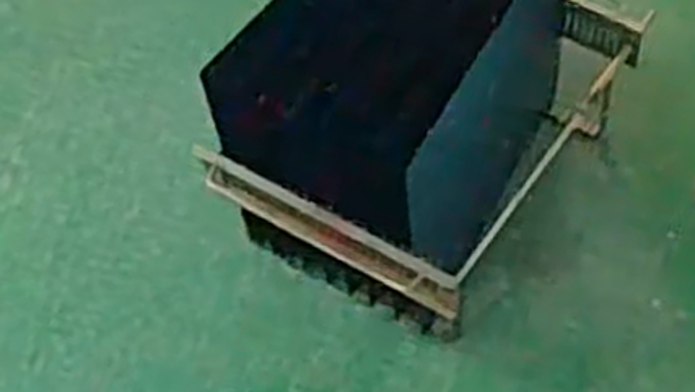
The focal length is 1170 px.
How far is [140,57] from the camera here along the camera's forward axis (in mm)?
2143

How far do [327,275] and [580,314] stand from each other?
40.3 centimetres

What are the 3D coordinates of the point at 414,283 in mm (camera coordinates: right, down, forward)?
(90, 118, 1576)

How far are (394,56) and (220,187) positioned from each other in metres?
0.332

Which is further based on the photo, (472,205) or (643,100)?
(643,100)

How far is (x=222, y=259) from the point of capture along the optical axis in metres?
1.848

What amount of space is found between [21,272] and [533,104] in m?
0.833

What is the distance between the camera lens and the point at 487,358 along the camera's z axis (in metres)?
1.731

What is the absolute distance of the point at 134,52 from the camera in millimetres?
2153

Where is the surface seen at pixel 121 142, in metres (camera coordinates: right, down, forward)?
(-0.375, -0.091, 2.025)

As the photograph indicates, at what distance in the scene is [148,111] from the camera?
6.751 feet

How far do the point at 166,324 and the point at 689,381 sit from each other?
0.774 metres

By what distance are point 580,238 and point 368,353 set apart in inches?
16.59

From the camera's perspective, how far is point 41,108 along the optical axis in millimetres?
2083

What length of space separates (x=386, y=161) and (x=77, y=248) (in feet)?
1.989

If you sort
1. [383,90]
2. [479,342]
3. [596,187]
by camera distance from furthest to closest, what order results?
[596,187] → [479,342] → [383,90]

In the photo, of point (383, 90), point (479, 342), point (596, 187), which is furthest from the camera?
point (596, 187)

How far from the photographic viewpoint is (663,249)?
6.001 ft

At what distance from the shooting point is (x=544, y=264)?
6.224 ft

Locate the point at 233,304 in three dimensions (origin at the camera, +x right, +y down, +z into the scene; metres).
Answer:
(-0.167, 0.162, 1.789)

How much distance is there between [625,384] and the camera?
1.706m

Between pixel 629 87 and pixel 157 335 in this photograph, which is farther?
pixel 629 87

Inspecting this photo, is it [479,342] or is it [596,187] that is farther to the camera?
[596,187]
